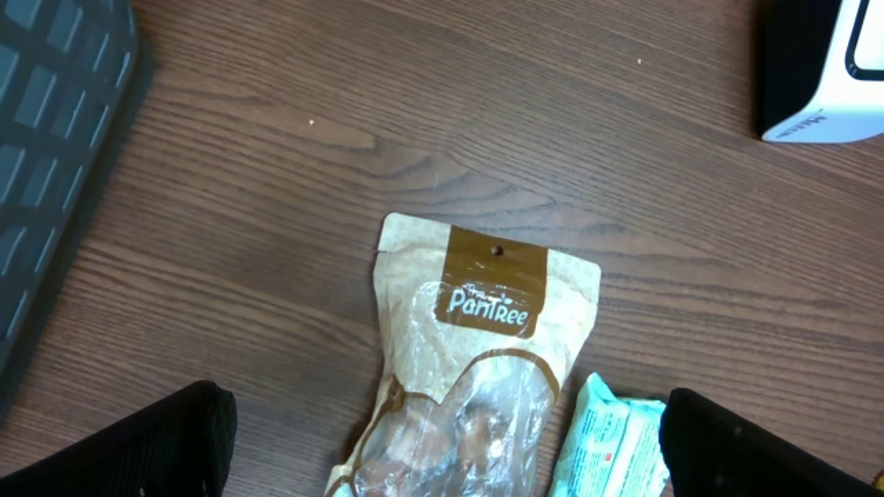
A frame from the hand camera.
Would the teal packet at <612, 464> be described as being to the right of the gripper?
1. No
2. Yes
2

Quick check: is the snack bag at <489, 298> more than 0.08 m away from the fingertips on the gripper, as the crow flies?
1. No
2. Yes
2

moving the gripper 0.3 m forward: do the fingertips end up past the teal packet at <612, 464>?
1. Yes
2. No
1

